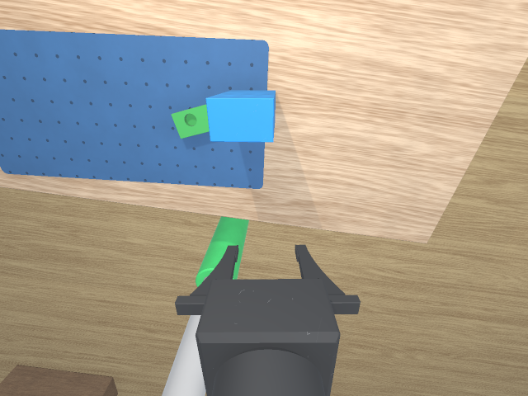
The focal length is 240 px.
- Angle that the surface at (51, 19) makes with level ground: 0°
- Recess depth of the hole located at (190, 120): 9 millimeters
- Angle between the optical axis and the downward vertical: 27°
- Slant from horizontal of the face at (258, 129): 0°
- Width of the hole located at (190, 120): 20 millimeters
